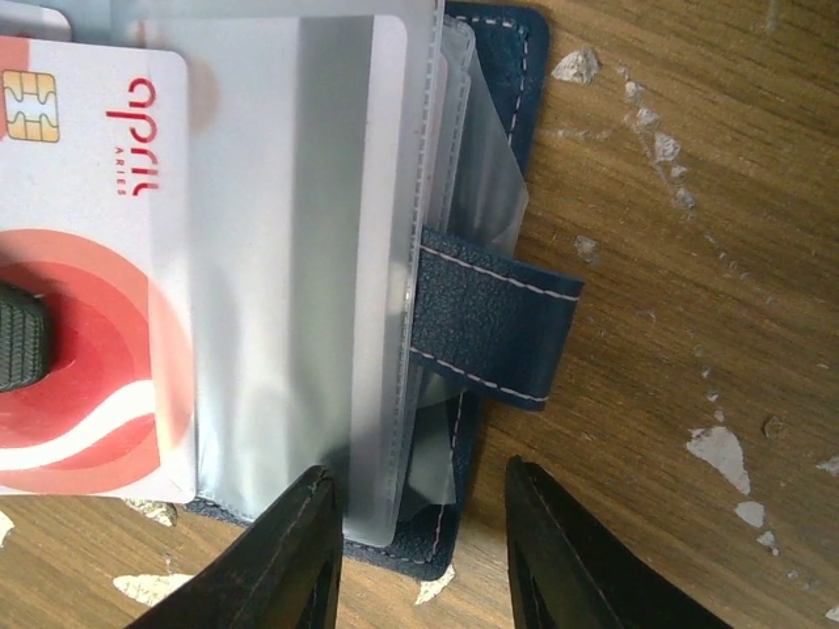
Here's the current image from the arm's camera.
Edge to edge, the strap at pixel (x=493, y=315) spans 2.4 centimeters.
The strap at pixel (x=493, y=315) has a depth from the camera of 7.8 centimeters.
